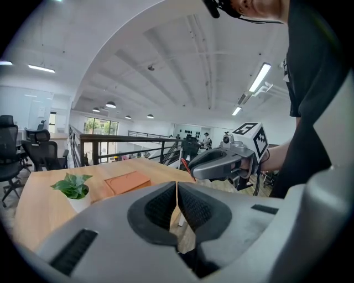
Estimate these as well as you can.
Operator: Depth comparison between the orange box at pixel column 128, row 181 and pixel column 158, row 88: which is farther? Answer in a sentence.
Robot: Between the orange box at pixel column 128, row 181 and pixel column 158, row 88, the object deeper in the scene is pixel column 158, row 88.
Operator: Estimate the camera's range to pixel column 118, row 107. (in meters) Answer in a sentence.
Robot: The camera sees pixel column 118, row 107 at a depth of 5.742 meters.
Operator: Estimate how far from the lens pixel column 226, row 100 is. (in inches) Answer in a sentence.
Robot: Pixel column 226, row 100 has a depth from the camera of 149.5 inches.
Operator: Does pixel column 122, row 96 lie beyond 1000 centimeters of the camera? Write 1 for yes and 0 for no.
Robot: 0
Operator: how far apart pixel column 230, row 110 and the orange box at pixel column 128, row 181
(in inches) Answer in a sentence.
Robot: Pixel column 230, row 110 and the orange box at pixel column 128, row 181 sit about 248.5 inches from each other.
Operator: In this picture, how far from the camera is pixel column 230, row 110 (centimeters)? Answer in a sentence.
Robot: Pixel column 230, row 110 appears at a camera distance of 485.4 centimeters.
